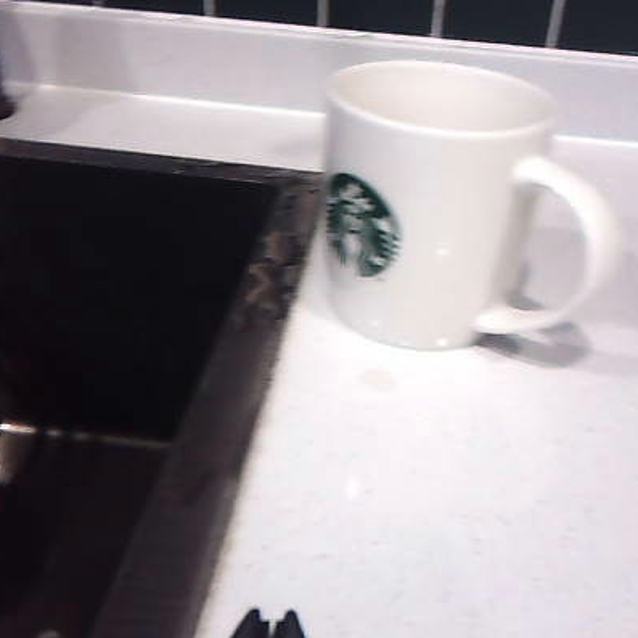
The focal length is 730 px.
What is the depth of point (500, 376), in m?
0.283
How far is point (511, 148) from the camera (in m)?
0.244
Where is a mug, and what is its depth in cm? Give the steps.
Pixel: (444, 206)
Endpoints: (325, 206), (608, 206)
Span in pixels = 608 - 325 = 283 px
Actual span ≈ 10.1 cm
Distance from the camera = focal length * actual span / span in pixels = 730 * 10.1 / 283 = 26.1 cm
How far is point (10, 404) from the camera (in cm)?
50.2
